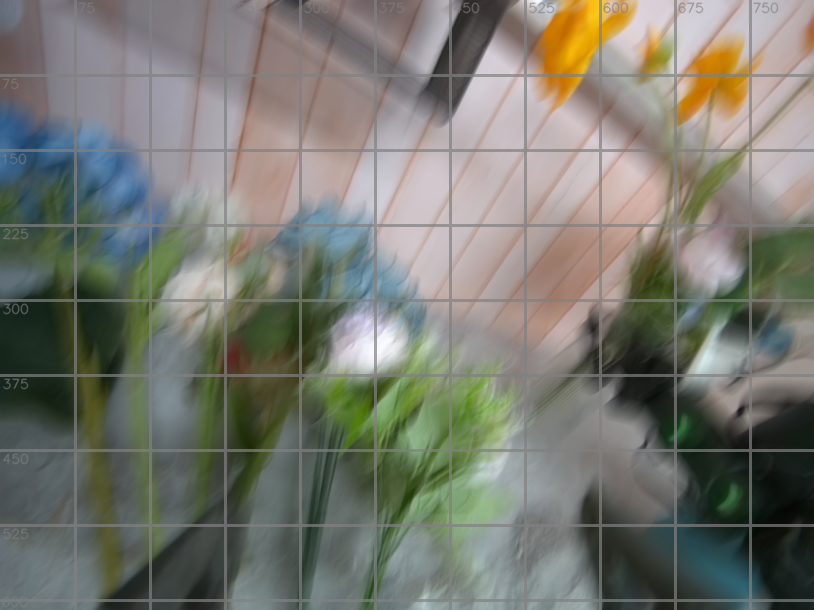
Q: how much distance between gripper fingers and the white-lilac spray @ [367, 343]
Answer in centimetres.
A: 14.3 centimeters
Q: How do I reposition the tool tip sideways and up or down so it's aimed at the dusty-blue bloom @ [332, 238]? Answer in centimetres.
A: left 6.4 centimeters and up 0.8 centimeters
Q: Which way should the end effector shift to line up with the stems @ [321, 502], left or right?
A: left
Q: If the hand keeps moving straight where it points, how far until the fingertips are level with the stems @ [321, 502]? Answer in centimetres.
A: 10.7 centimeters
